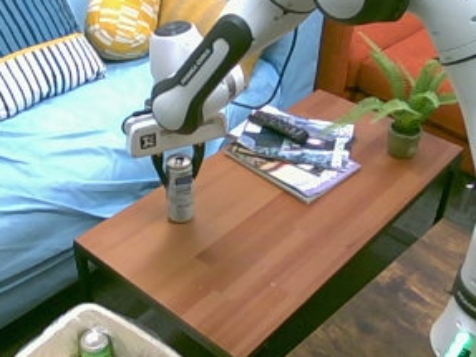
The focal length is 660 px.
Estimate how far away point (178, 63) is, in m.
1.132
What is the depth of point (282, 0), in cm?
90.9
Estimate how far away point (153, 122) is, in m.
1.222
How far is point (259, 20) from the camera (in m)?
0.931
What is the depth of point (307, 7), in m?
0.912
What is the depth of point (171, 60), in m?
1.127
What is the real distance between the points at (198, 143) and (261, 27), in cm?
40.5
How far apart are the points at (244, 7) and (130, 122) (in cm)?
37.2
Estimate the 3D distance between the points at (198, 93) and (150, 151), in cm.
27.0
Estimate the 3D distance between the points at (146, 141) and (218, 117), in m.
0.144
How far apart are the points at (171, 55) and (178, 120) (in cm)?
13.3
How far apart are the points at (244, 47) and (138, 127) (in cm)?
33.9
